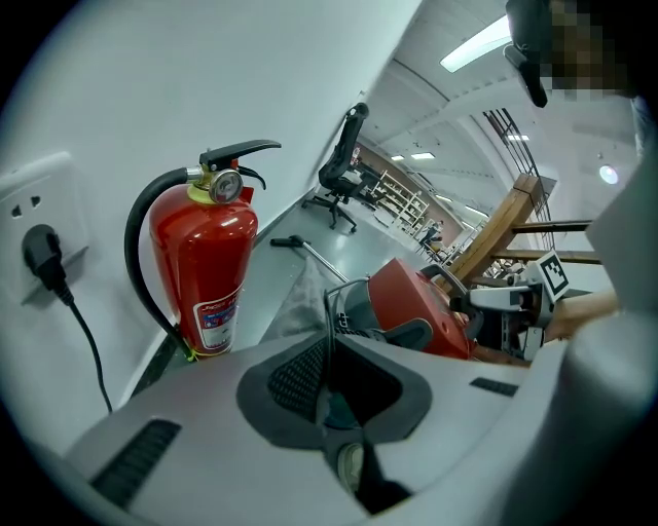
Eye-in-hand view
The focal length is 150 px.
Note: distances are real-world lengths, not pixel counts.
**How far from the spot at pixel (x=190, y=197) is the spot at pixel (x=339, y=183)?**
137.9 cm or so.

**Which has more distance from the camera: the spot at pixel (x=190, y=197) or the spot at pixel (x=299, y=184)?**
The spot at pixel (x=299, y=184) lies farther out.

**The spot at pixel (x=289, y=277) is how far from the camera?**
69.1 cm or so.

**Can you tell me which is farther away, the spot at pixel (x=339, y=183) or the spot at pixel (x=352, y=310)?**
The farther one is the spot at pixel (x=339, y=183).

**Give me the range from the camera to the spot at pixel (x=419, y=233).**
Around 479.0 cm.

